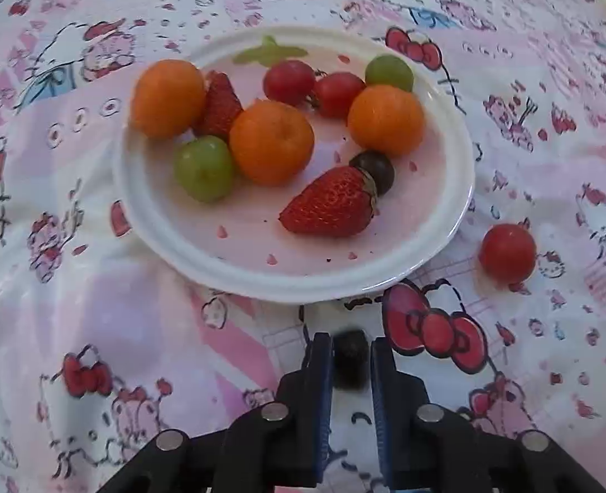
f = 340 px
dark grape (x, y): x=350, y=358
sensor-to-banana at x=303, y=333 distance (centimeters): not in frame
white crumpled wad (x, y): not in frame
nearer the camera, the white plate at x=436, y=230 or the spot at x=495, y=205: white plate at x=436, y=230
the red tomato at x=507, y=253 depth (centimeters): 14.9
